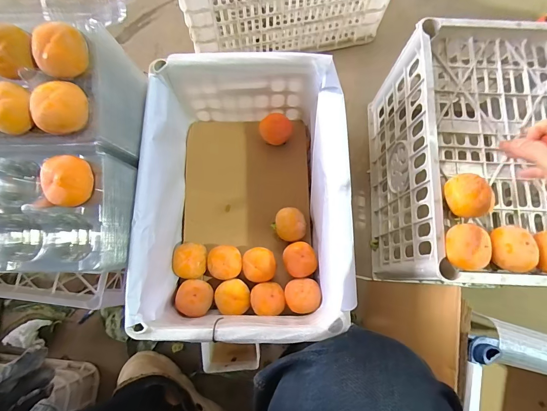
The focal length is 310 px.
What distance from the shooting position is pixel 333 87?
474 millimetres

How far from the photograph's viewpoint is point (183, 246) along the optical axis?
0.530m

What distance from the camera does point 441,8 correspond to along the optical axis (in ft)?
2.761

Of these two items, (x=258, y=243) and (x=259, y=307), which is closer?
(x=259, y=307)

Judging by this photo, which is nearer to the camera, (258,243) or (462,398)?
(462,398)

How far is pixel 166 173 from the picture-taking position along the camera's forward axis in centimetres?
49.5

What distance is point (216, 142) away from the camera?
27.17 inches

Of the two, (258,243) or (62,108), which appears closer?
(62,108)

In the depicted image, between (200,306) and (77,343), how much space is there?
1.103 feet

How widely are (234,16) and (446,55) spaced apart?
412mm

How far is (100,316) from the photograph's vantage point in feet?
2.031

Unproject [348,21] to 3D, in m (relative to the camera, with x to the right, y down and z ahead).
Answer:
(0.174, -0.433, 0.747)

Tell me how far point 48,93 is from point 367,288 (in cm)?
59.3

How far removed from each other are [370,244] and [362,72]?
44.7cm

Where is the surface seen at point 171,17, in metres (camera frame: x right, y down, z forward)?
(-0.288, -0.522, 0.870)

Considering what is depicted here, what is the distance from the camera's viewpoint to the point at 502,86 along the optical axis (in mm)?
526

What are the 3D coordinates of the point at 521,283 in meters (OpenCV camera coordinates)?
(0.329, 0.105, 0.415)

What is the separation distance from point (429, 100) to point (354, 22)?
1.281 feet

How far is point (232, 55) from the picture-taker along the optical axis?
0.475 m

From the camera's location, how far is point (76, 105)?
346 millimetres

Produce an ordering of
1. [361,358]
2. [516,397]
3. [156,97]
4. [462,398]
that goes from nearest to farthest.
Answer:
[361,358] < [462,398] < [156,97] < [516,397]

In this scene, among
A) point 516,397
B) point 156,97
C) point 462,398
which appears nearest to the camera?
point 462,398

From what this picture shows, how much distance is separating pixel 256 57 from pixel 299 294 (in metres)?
0.379
